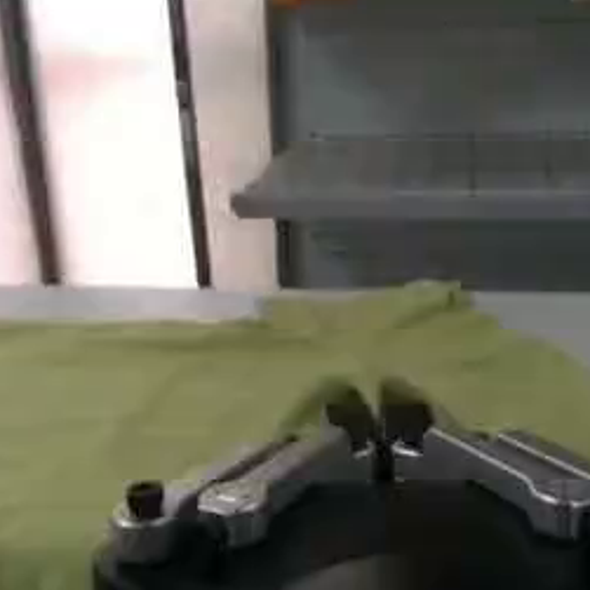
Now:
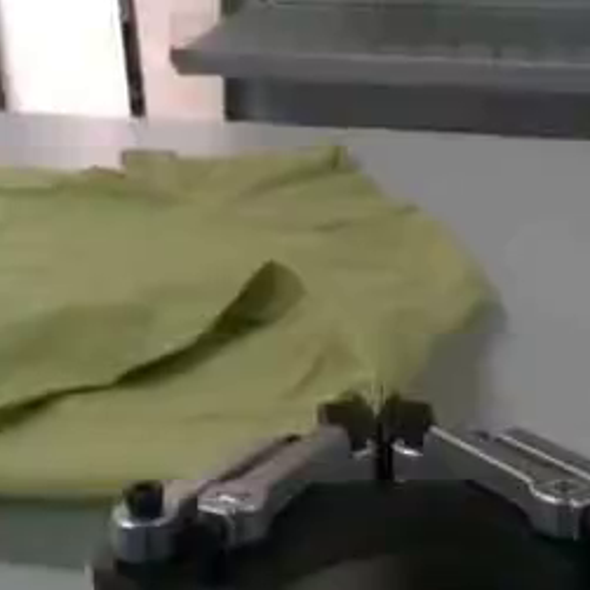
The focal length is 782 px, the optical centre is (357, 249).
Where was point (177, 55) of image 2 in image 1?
[237, 200]
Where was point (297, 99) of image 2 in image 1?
[348, 231]
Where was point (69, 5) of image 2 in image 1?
[118, 149]
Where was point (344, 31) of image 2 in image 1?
[397, 167]
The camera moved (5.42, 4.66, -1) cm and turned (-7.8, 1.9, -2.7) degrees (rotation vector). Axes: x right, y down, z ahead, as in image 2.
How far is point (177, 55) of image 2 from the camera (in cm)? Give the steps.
Same point in image 1: (237, 200)
Lens distortion: small
Without the rotation = (237, 200) rotated by (7.8, -1.9, 2.7) degrees = (213, 85)
Shift in x = 213 - 177 = 36 px
Pixels from centre = 213 - 357 = -144 px
Depth = (focal length * move right - pixels from centre * move ahead) / shift = (782 * 5.42 - (-144) * (-1)) / 36 = (4238.44 - 144) / 36 = 4094.44 / 36 = 113.7 cm
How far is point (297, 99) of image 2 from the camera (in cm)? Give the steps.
Same point in image 1: (348, 231)
Lens distortion: small
Without the rotation = (348, 231) rotated by (7.8, -1.9, 2.7) degrees = (325, 122)
Shift in x = 325 - 297 = 28 px
Pixels from centre = 325 - 357 = -32 px
Depth = (focal length * move right - pixels from centre * move ahead) / shift = (782 * 5.42 - (-32) * (-1)) / 28 = (4238.44 - 32) / 28 = 4206.44 / 28 = 150.2 cm
